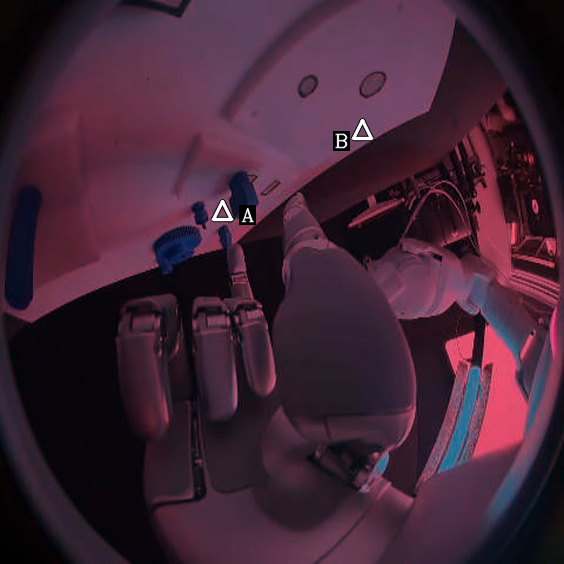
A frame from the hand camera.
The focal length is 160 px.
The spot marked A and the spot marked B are 167mm apart.
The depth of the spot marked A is 173mm.
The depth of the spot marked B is 115mm.
